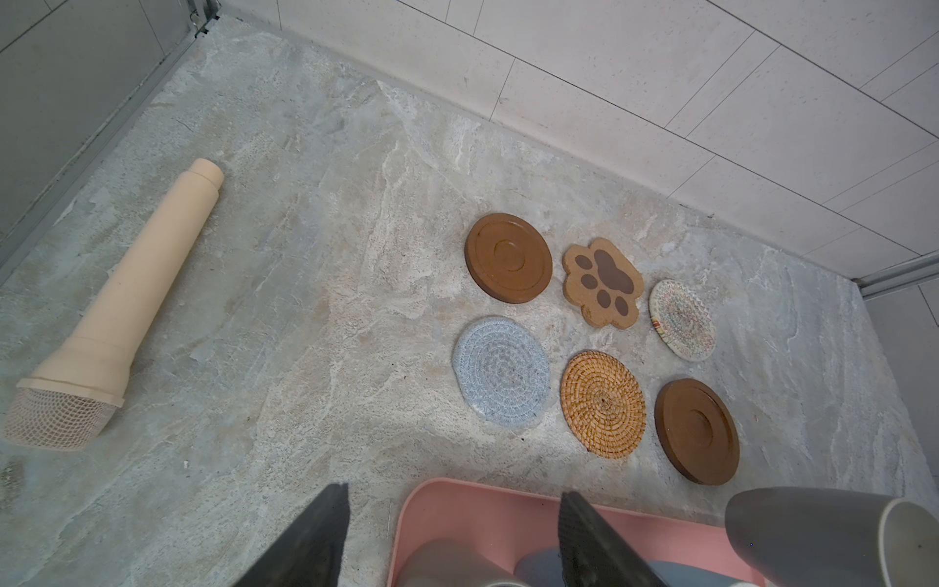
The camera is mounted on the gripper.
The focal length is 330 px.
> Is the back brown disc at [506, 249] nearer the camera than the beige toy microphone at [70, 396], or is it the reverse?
the beige toy microphone
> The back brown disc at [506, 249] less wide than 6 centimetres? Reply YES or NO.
NO
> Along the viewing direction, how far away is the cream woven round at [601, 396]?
approx. 14.3 inches
